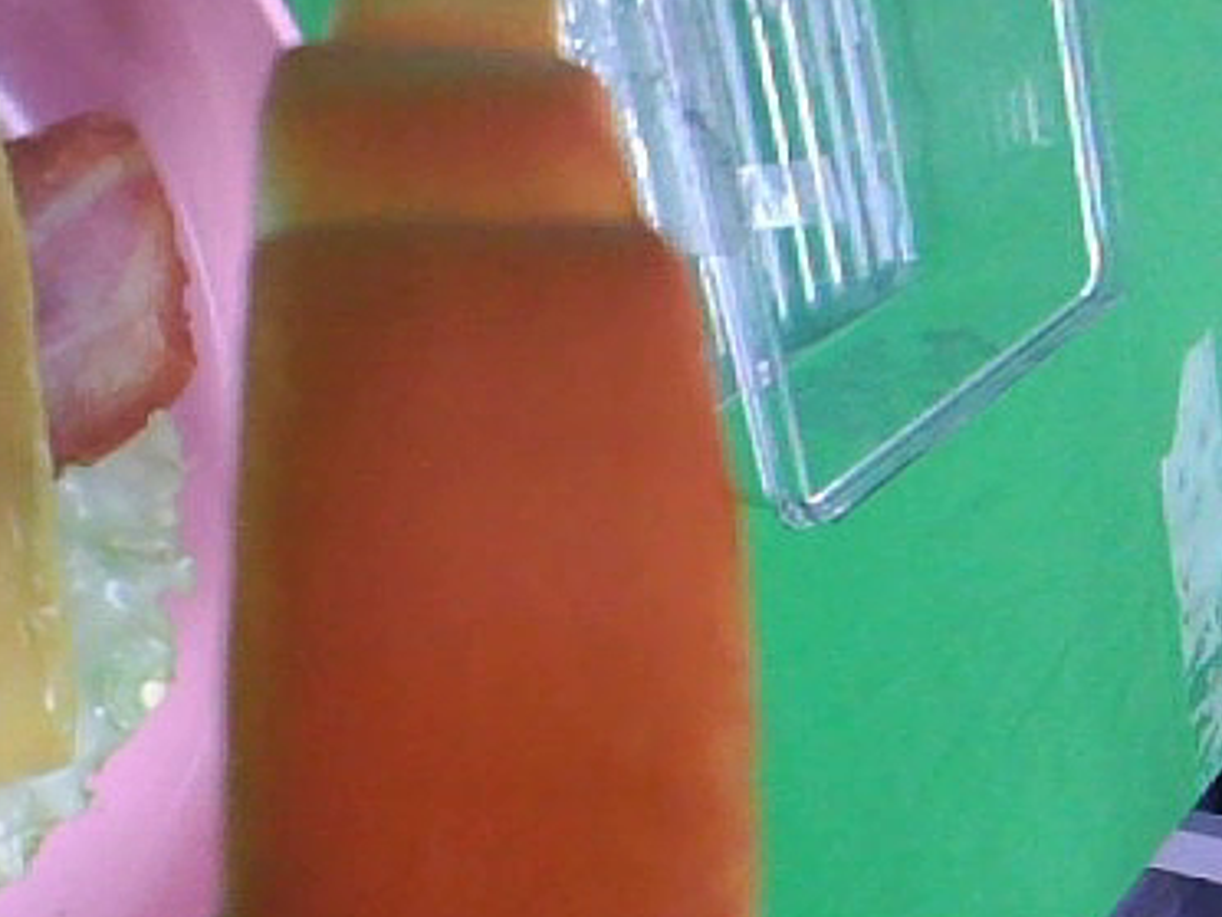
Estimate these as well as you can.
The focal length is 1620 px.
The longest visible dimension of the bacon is 0.042 m.
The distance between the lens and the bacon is 0.214 m.
